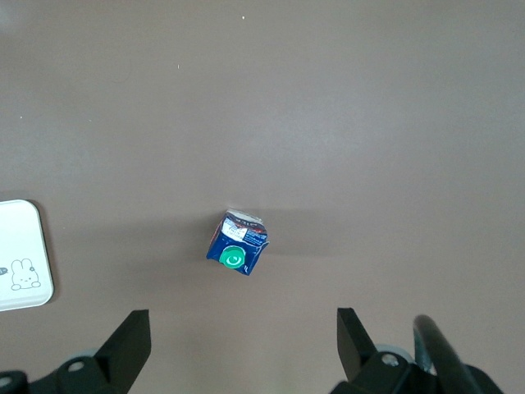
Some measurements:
Query: Should the TCP slide left or right to align with the milk located at x=238, y=243?
[A] left
[B] right
Result: [A]
Query: If I'm looking through this camera, how far away is the milk located at x=238, y=243?
[A] 0.265m
[B] 0.746m
[C] 0.445m
Result: [C]
